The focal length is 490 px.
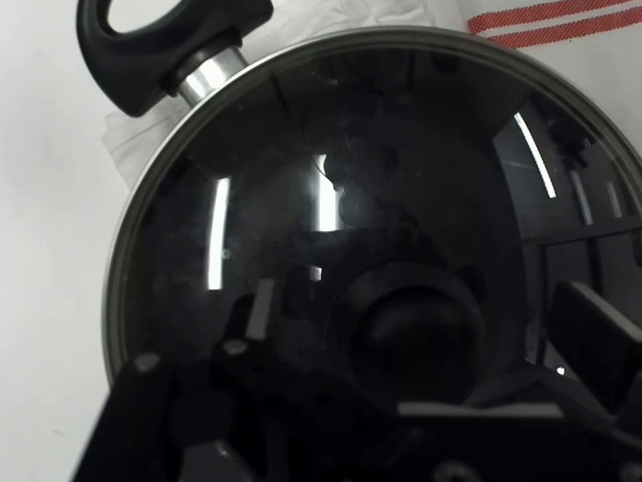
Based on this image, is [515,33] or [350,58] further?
[515,33]

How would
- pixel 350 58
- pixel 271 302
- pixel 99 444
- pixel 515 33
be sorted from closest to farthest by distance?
pixel 99 444, pixel 271 302, pixel 350 58, pixel 515 33

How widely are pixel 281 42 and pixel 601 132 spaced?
187 millimetres

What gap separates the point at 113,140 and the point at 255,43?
10.9cm

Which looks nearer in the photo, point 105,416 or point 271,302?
point 105,416

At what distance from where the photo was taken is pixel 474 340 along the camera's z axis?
0.168 metres

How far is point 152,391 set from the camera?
0.323ft

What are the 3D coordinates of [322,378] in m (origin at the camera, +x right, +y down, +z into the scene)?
(0.000, 0.027, 0.097)

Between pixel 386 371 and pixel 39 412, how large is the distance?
0.274m

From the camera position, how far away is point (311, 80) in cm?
20.7

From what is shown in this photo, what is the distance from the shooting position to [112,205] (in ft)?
1.050

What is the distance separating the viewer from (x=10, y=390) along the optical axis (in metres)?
0.327

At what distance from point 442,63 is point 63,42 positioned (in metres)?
0.245

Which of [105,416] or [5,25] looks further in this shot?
[5,25]

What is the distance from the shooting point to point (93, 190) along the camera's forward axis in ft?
1.047

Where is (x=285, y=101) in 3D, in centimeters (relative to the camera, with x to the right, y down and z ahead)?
(-1.5, -5.9, 20.9)

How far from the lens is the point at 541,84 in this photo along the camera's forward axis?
20.3 cm

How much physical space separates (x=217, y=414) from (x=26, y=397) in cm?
28.6

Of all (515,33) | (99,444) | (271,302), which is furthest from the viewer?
(515,33)

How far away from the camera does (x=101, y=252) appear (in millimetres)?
322

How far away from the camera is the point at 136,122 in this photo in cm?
30.9

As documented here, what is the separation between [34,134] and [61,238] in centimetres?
6.9

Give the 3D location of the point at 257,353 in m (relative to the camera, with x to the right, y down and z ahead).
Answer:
(-0.015, 0.026, 0.113)
